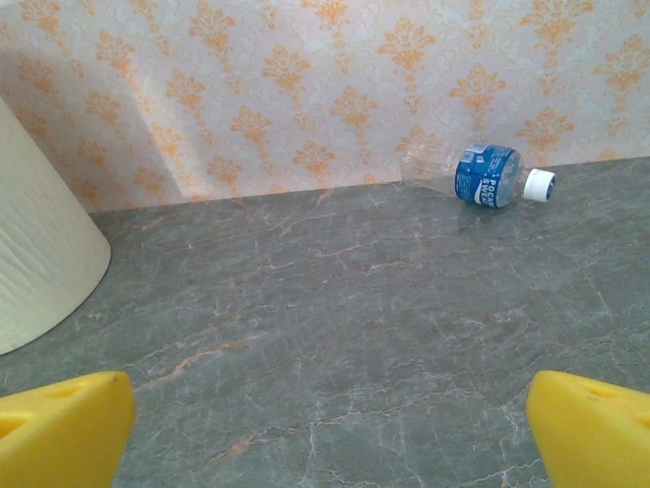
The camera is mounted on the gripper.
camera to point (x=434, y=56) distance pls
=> approx. 0.426 m
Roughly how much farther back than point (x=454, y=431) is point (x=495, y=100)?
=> approx. 0.162 m
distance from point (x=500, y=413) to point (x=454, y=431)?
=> approx. 0.036 m
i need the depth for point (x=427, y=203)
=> approx. 0.472 m
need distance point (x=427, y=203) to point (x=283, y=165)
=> approx. 0.211 m
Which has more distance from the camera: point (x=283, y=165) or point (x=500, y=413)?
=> point (x=283, y=165)
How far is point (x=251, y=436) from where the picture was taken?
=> approx. 0.319 m
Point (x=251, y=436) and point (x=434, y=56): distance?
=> approx. 0.412 m
